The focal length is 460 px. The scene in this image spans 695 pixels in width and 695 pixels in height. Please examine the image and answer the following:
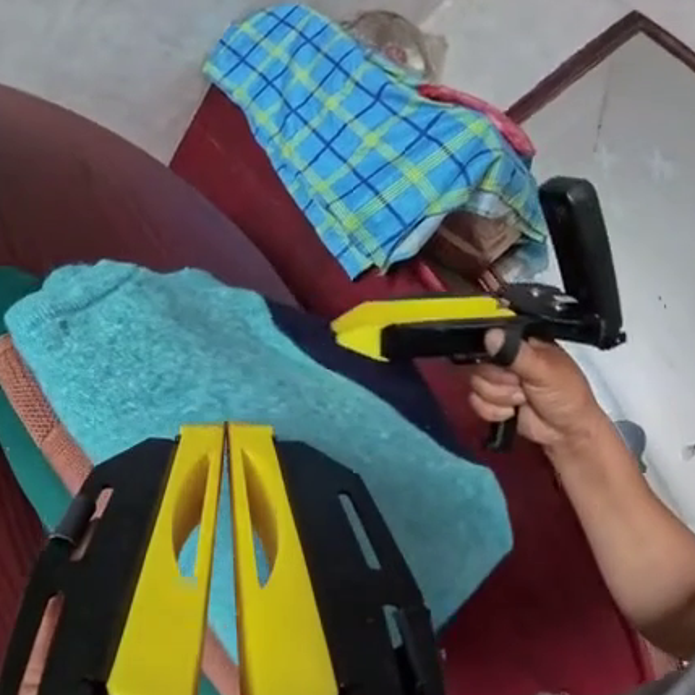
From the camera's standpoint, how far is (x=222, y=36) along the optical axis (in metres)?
1.303

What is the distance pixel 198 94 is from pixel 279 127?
385 mm

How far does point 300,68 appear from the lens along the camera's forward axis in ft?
4.032

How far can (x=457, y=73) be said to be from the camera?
1.491 metres

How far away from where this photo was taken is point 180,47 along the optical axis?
124.8 centimetres

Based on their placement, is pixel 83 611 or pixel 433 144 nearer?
pixel 83 611

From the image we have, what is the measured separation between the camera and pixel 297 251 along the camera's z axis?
4.046 feet

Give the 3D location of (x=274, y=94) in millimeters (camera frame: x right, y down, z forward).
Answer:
(-166, -747, 1255)

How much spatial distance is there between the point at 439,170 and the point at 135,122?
37.90 inches

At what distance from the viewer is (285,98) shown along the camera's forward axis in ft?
4.083

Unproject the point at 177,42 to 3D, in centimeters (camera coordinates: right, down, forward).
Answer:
(-45.0, -98.9, 123.1)

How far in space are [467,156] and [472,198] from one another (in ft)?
0.330

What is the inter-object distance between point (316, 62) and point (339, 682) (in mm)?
1443

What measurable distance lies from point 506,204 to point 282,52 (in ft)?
2.495

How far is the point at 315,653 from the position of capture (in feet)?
0.207

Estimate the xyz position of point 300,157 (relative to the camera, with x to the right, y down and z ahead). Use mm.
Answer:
(-105, -526, 1235)

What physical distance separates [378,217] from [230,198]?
0.457 m

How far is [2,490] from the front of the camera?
0.292 m

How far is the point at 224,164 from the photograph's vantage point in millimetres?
1320

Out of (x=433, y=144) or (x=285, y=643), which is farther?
(x=433, y=144)

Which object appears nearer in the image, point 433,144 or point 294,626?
point 294,626
